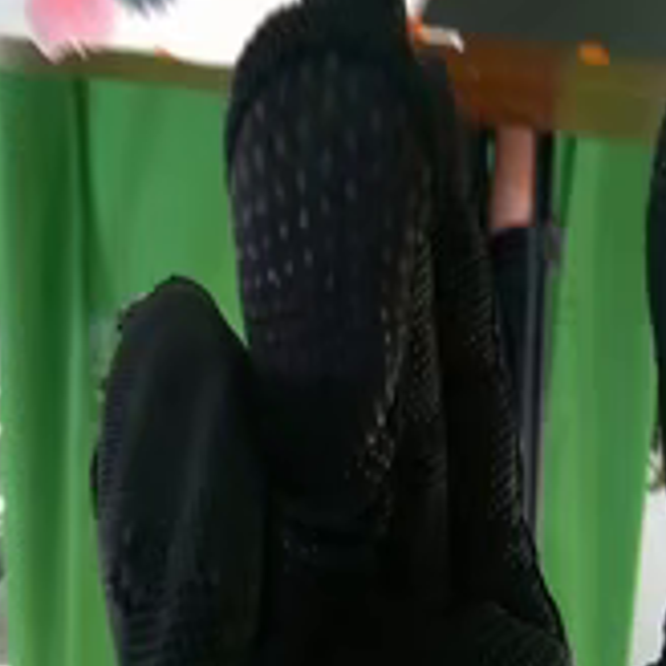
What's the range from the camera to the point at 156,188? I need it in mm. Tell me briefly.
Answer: The distance between the lens and the point at 156,188 is 1333 mm.
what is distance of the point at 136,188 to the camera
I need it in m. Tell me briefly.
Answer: The point at 136,188 is at a depth of 1.334 m.
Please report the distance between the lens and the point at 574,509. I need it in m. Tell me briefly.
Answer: The point at 574,509 appears at a camera distance of 1.406 m.
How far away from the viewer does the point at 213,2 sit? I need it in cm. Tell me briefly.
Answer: From the viewpoint of this photo, the point at 213,2 is 25.7 cm away.
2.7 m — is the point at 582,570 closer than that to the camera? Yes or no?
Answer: Yes.
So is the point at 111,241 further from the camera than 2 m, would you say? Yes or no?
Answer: No.
